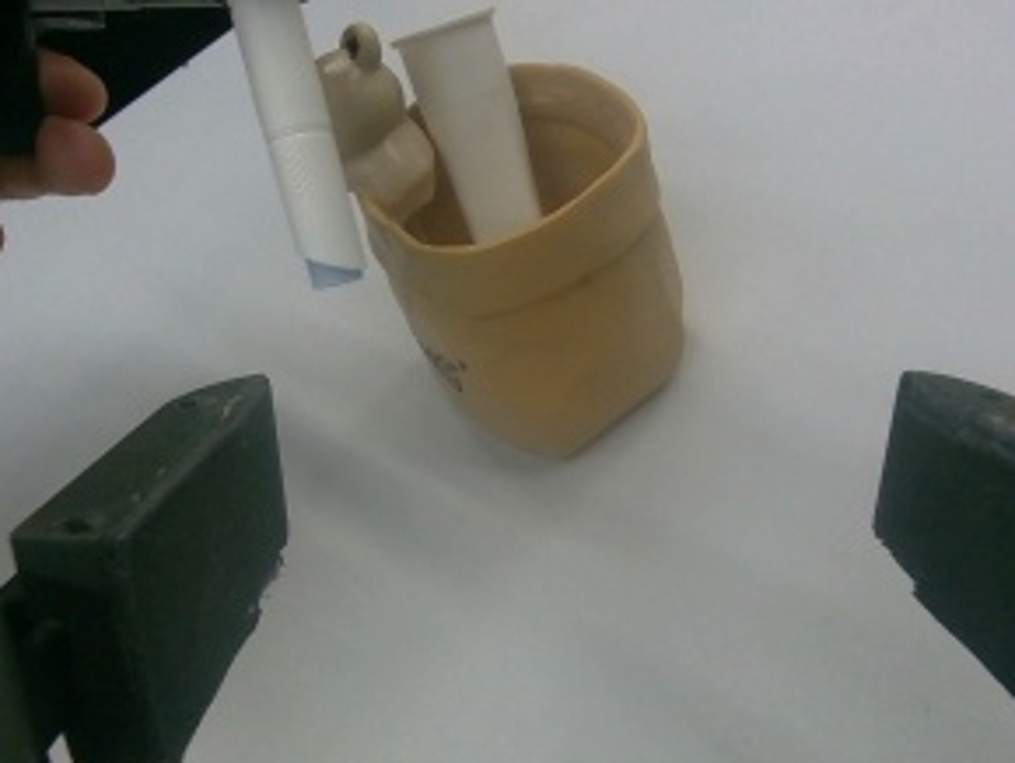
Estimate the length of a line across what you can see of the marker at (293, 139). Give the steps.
Actual span ≈ 1.2 cm
Endpoints: (269, 146), (330, 130)
Span in pixels = √((330 − 269)² + (146 − 130)²) = 63 px
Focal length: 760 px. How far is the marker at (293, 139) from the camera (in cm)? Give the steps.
Depth = focal length × actual span ÷ span in pixels = 760 × 1.2 ÷ 63 = 14.5 cm
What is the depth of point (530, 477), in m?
0.211
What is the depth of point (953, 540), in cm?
8.5
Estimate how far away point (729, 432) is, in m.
0.202
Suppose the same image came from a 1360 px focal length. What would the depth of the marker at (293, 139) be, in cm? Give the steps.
Depth = focal length × actual span ÷ span in pixels = 1360 × 1.2 ÷ 63 = 25.9 cm
